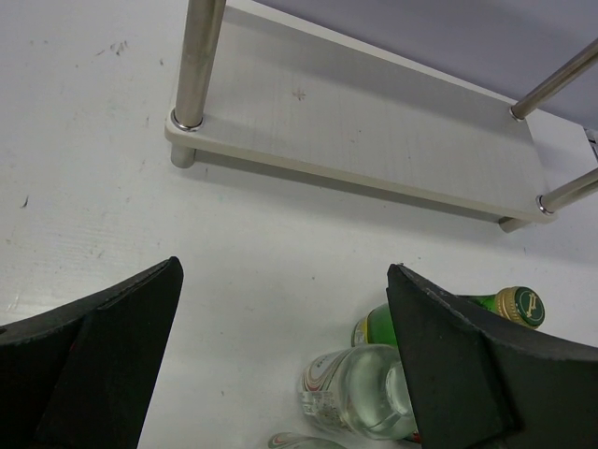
The surface at x=574, y=192 vs the surface at x=272, y=350: how much deeper into the scene is the first? Round it. -> 9 centimeters
Which one is deeper in the image, the surface at x=329, y=199 or the green bottle at x=519, y=305? -> The surface at x=329, y=199
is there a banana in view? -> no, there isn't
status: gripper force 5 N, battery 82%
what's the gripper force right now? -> 5 N
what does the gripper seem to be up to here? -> reaching for drinks containers, maybe to put them on the rack
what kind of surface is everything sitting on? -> a whitish, slightly scuffed flat surface
nearer the camera? the surface at x=570, y=436 or the surface at x=316, y=109 -> The surface at x=570, y=436
Compared with the surface at x=404, y=290, is the surface at x=255, y=195 farther from the camera? Return a boolean. -> True
